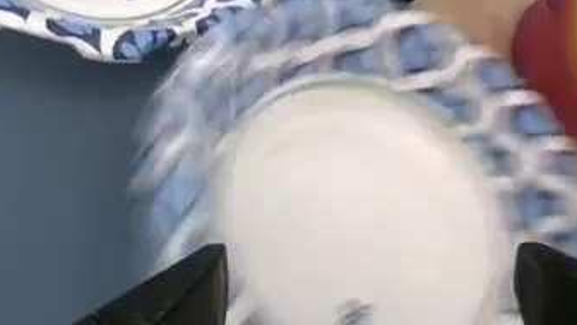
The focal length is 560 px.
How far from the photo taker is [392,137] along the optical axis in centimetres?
18.8

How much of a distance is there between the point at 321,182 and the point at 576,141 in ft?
0.69

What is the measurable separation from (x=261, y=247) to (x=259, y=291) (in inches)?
0.49

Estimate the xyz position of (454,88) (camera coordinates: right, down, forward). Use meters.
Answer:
(0.059, -0.026, 0.192)

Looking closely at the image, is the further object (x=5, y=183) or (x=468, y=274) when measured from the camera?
(x=5, y=183)

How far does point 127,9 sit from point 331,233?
17.1cm

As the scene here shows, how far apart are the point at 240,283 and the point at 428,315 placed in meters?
0.08

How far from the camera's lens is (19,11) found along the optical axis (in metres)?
0.22

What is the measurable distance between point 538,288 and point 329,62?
3.86 inches

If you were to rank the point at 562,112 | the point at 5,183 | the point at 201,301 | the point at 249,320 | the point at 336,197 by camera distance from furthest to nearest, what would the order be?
1. the point at 562,112
2. the point at 5,183
3. the point at 336,197
4. the point at 249,320
5. the point at 201,301

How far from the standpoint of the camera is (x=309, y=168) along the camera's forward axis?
6.74 inches

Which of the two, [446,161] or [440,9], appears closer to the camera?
[446,161]

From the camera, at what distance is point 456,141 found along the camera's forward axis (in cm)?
19.8

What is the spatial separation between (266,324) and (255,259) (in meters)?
0.02

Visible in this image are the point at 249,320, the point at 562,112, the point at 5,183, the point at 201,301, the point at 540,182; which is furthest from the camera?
the point at 562,112

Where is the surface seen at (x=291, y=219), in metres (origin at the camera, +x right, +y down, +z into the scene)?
(0.001, 0.017, 0.166)

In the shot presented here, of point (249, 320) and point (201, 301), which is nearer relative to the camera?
point (201, 301)

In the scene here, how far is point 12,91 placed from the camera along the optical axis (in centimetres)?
25.0

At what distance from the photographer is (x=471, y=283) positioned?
20.1 cm

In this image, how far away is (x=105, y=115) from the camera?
0.867 ft

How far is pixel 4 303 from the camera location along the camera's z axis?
0.23 metres

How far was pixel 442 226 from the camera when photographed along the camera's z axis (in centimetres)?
19.6

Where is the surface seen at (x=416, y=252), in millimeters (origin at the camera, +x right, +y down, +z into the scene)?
(45, 31, 191)
